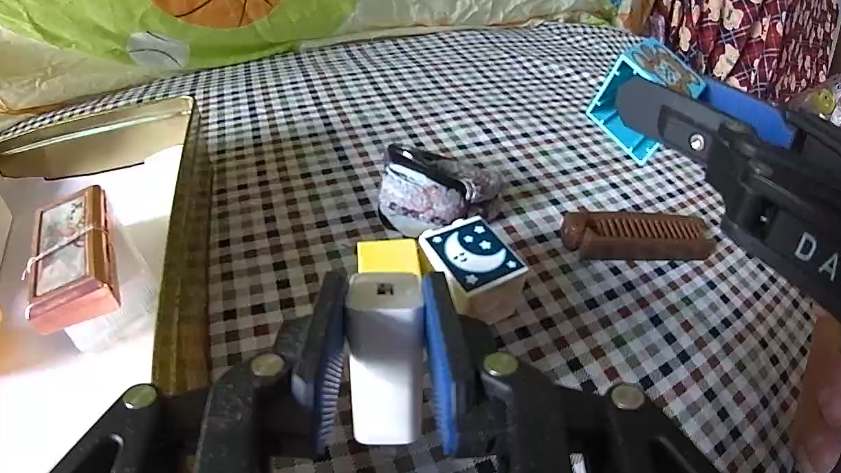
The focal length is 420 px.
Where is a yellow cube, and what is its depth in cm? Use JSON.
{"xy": [388, 257], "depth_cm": 17.2}
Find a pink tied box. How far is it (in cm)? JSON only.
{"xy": [71, 259], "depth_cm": 13.6}
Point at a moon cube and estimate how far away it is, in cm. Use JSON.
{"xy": [472, 259], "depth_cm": 16.7}
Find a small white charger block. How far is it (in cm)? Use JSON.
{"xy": [384, 362], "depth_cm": 10.8}
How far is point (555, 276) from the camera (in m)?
0.197
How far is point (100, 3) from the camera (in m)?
0.303
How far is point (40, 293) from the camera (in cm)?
12.1
